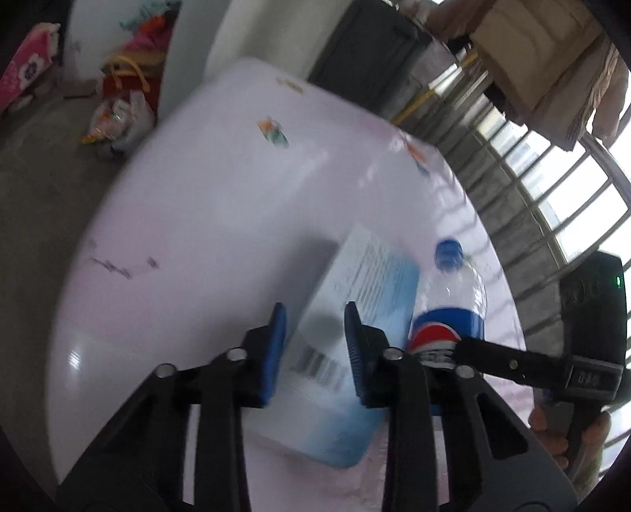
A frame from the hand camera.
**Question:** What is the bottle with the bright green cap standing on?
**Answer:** The bottle's cap is blue, not green, and it is standing on the table.

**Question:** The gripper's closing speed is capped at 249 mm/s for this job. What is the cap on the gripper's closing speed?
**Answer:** The closing speed is capped at 249 mm/s.

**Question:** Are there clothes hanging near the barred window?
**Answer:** Yes, there are.

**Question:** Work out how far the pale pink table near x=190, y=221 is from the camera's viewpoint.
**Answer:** 15.3 centimetres

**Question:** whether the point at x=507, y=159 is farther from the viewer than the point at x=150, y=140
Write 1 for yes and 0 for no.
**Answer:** 1

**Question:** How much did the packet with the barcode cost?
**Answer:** The photo doesn't show a price I can read, so I can't tell what it cost.

